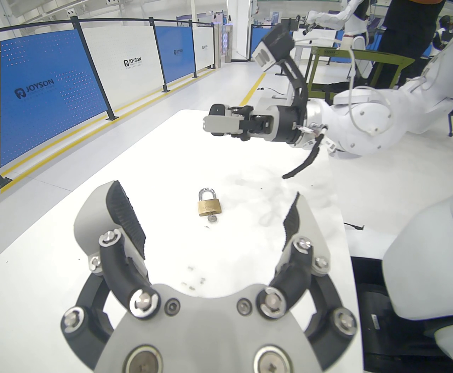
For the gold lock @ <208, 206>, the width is 4.2 cm.
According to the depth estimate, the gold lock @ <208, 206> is 33.5 cm from the camera.
